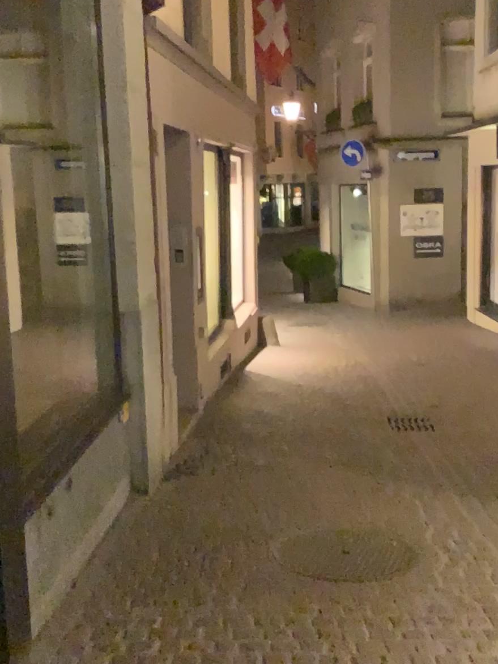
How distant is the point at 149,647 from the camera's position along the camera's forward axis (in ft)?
11.1

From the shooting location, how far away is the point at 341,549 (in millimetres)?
4351

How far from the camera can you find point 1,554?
302 cm

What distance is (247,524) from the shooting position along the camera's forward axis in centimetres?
478

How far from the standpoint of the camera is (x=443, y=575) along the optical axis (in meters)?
4.04

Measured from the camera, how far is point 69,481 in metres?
4.11

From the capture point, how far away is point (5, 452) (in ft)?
9.80

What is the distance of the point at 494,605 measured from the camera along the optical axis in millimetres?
3706

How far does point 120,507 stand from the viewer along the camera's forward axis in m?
4.99
